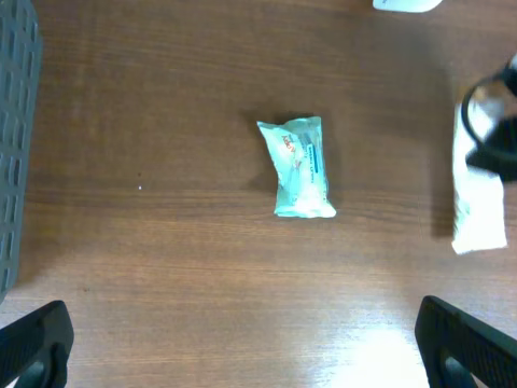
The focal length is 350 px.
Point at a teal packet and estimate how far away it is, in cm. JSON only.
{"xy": [294, 138], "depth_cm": 39.9}
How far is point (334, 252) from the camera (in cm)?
44.3
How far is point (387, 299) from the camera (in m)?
0.450
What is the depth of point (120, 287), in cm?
40.7
